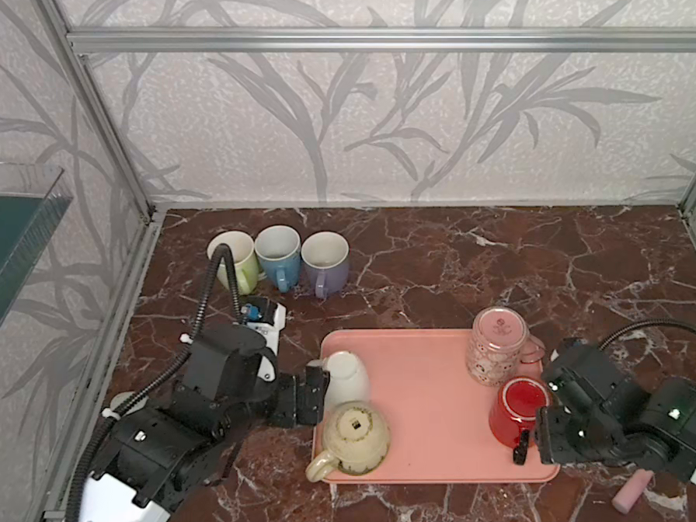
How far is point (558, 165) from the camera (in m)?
1.216
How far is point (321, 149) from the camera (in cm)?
117.3
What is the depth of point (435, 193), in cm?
126.5
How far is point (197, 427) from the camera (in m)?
0.534
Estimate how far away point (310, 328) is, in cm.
105.3
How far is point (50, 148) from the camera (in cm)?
96.2
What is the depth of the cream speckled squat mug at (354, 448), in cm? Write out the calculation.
Edge pixels: (324, 437), (385, 459)
Physical span ≈ 9.4 cm
Apparent span = √((385 - 324)² + (459 - 437)²) = 65 px
Focal length ≈ 570 px
Depth = focal length · physical span / apparent span = 570 · 9.4 / 65 = 82.4 cm
